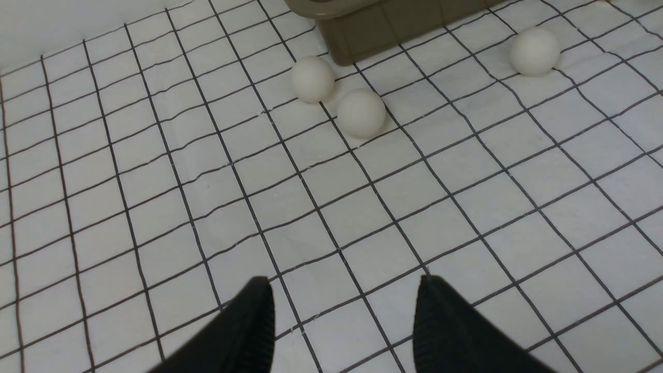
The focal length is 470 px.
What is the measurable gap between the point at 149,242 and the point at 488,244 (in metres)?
0.262

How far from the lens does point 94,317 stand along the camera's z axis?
0.349m

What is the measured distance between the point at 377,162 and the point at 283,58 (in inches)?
6.31

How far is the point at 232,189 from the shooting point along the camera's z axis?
39.2cm

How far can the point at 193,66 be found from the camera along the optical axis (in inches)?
18.76

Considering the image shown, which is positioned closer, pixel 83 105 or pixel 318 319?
pixel 318 319

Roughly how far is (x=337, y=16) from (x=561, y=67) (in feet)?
0.673

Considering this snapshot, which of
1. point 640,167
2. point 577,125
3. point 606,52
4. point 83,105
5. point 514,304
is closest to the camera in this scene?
point 514,304

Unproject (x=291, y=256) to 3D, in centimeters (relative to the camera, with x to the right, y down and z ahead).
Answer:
(-3.2, 4.8, 35.4)

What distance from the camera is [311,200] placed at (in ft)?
1.236

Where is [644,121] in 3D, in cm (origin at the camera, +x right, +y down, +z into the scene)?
(24.8, -5.7, 37.4)

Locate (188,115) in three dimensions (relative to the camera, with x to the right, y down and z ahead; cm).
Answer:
(-13.6, -7.3, 44.2)

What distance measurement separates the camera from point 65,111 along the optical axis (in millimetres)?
467

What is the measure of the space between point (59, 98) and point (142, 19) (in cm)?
12.6

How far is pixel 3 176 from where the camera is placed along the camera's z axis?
433 mm

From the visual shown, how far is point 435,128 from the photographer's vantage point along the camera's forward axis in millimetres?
397

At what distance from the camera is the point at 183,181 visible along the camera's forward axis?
15.88 inches

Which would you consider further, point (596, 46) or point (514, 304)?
point (596, 46)

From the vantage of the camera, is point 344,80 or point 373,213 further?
point 344,80

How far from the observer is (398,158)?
0.386m

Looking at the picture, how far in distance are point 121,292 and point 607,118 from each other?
0.406 m

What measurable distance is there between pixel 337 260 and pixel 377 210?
0.169ft

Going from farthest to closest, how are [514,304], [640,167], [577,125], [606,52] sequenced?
[606,52] > [577,125] > [640,167] > [514,304]
